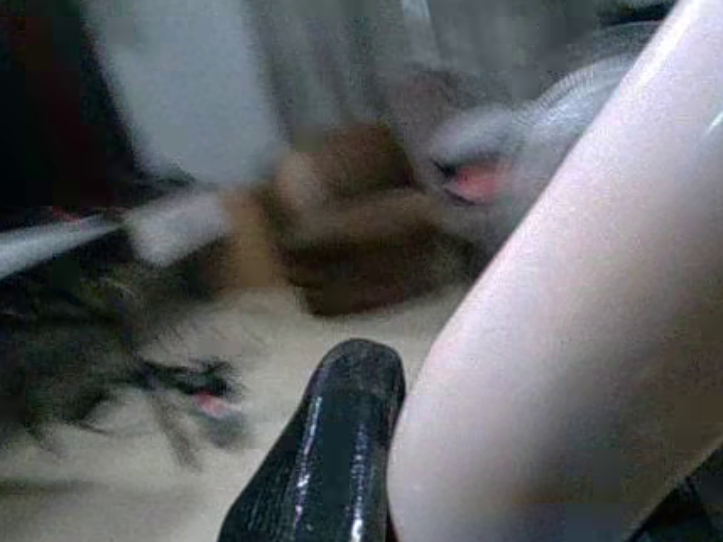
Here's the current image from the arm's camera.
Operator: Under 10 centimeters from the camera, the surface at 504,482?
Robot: yes
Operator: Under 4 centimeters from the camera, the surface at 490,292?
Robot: no
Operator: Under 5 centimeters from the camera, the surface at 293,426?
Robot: no
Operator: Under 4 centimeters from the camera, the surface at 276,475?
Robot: no
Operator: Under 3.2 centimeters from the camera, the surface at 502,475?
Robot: no
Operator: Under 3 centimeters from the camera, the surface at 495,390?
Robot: no
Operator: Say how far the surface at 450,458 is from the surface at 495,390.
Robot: about 0.8 centimeters
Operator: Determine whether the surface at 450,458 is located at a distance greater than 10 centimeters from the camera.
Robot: no
